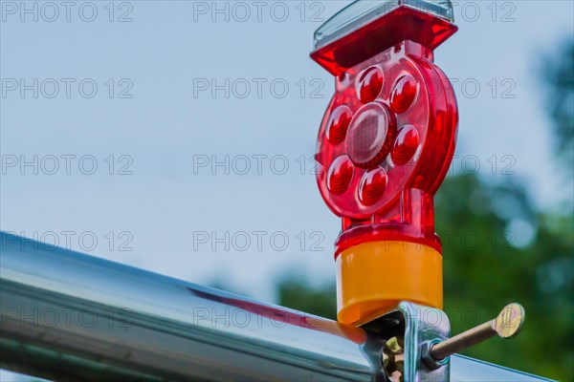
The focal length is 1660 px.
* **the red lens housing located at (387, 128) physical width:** 7.4 centimeters
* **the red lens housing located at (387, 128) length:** 13.1 centimeters
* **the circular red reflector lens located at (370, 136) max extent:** 3.7 centimeters
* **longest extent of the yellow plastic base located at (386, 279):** 5.8 centimeters
